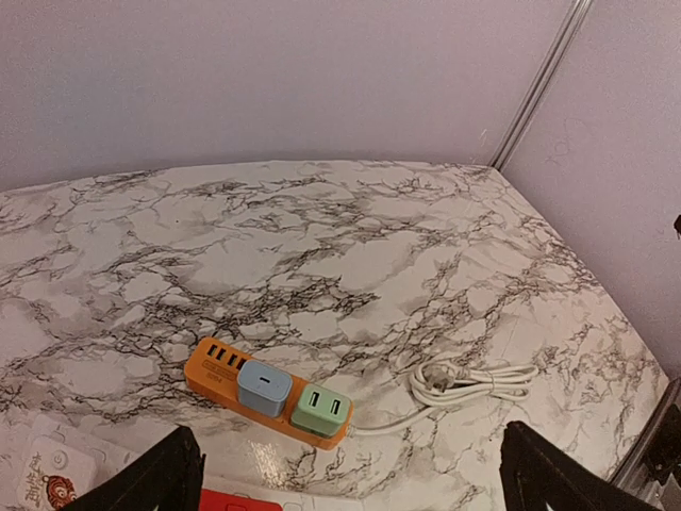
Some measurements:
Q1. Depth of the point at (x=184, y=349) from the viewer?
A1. Approximately 13.4 in.

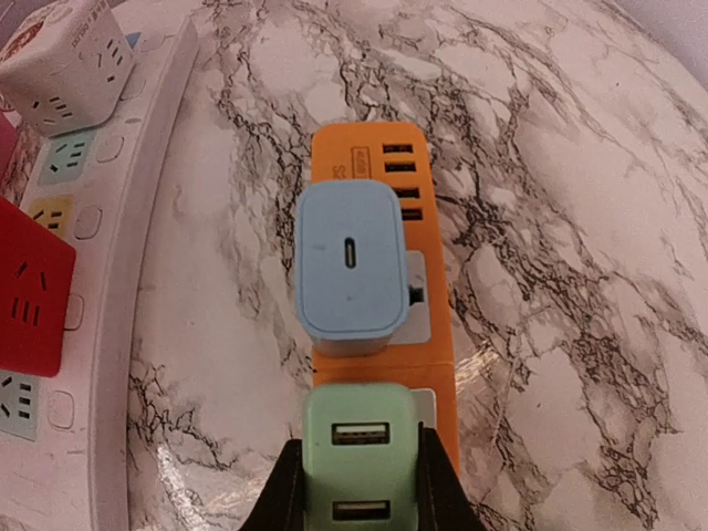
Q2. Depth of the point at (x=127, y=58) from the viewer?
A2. Approximately 6.7 in.

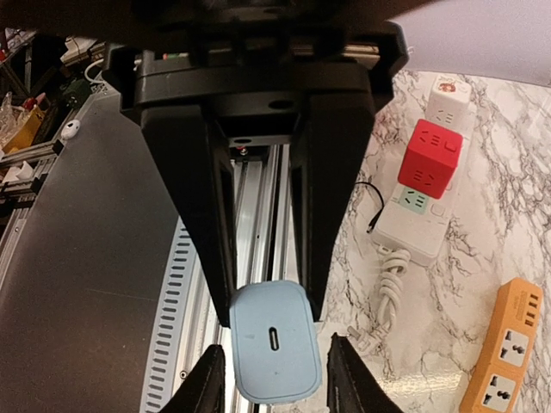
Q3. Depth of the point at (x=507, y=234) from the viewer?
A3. Approximately 11.8 in.

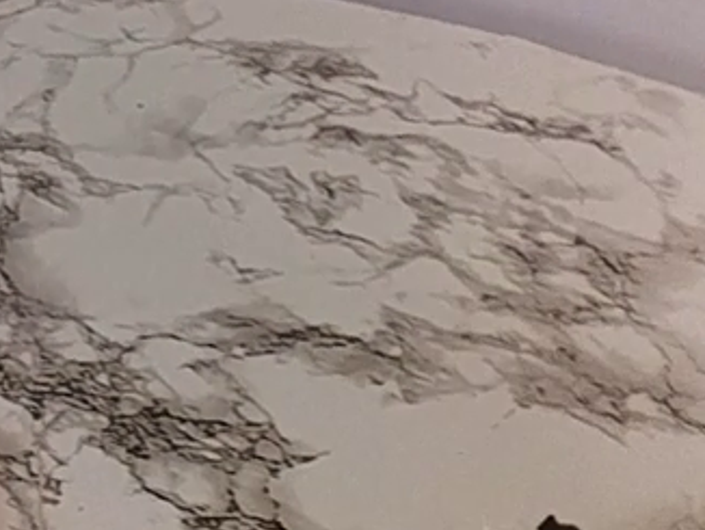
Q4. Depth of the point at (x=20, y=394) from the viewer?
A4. Approximately 12.0 in.

